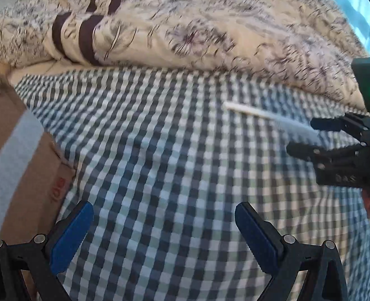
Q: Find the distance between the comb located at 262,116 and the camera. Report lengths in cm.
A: About 23.6 cm
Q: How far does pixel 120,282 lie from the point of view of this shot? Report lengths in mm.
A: About 117 mm
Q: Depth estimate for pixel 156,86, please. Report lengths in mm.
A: About 263 mm
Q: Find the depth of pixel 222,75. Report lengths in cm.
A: About 26.9 cm
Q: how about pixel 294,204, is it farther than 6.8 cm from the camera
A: Yes
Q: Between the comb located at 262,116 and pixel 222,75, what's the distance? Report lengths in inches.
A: About 3.8 in
